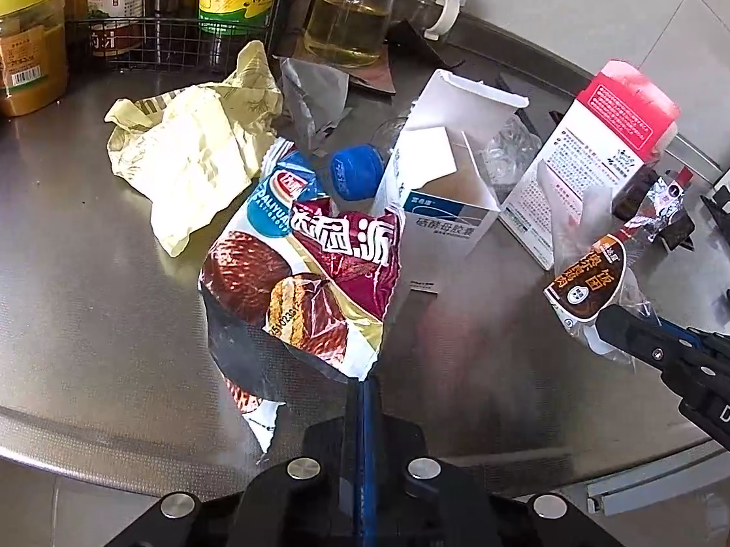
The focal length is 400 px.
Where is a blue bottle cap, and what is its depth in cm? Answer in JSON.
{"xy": [356, 171], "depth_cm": 20.9}
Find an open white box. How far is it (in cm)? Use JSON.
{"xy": [450, 181], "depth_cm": 16.1}
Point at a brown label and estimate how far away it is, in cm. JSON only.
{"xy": [593, 276], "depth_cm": 17.4}
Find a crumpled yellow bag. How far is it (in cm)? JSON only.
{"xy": [195, 149], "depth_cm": 16.9}
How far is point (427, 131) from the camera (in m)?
0.175
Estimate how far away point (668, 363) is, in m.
0.131
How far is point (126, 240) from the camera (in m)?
0.186
